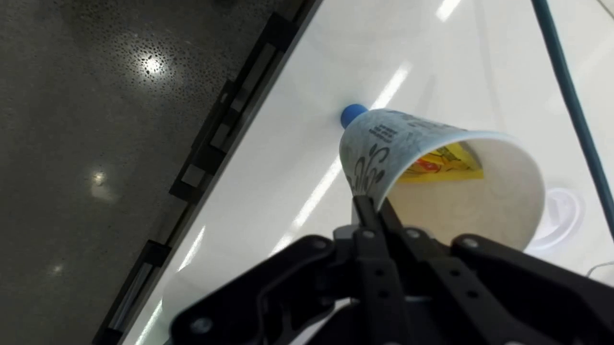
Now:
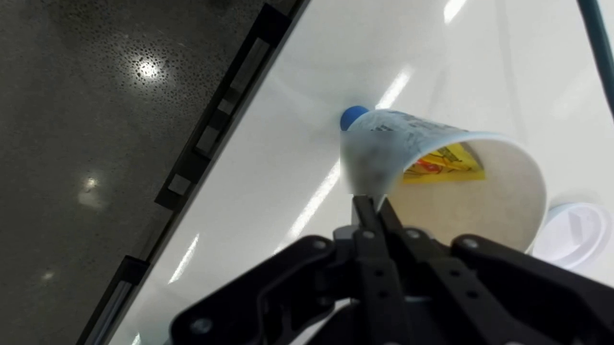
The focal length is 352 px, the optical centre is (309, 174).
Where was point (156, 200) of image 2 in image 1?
[170, 191]
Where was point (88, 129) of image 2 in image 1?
[99, 125]
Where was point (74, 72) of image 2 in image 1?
[86, 70]
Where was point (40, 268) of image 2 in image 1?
[55, 259]
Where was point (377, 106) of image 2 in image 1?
[373, 106]
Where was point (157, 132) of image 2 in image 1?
[166, 127]
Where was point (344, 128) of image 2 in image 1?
[344, 126]
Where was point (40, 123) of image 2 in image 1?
[54, 119]
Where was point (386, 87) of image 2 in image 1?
[381, 87]
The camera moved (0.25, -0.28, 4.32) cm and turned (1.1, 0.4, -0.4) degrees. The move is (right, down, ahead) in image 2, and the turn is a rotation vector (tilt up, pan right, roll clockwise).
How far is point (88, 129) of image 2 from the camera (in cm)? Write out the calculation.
Same point in image 1: (99, 125)
Lens distortion: small
With the camera's turn undone = (99, 125) rotated by (-1.1, -0.4, 0.4) degrees = (97, 130)
Shift in x = 97 − 88 = 9 px, too small to triangulate
Estimated depth ≈ 109.2 cm
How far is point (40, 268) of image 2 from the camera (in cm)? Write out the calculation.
Same point in image 1: (55, 259)
Lens distortion: small
With the camera's turn undone = (55, 259) rotated by (-1.1, -0.4, 0.4) degrees = (49, 265)
Shift in x = 49 − 40 = 9 px, too small to triangulate
Estimated depth ≈ 126.5 cm
